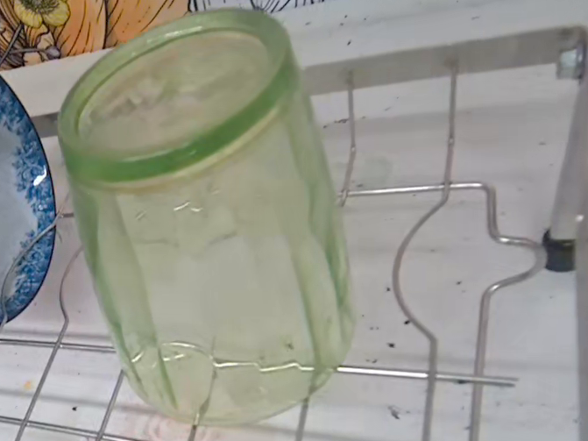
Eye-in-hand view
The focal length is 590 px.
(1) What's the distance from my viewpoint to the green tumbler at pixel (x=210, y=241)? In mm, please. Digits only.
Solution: 155
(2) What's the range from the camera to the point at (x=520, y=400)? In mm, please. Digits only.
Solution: 251
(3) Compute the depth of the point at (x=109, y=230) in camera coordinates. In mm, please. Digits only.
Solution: 154
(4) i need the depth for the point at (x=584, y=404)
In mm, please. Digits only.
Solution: 244
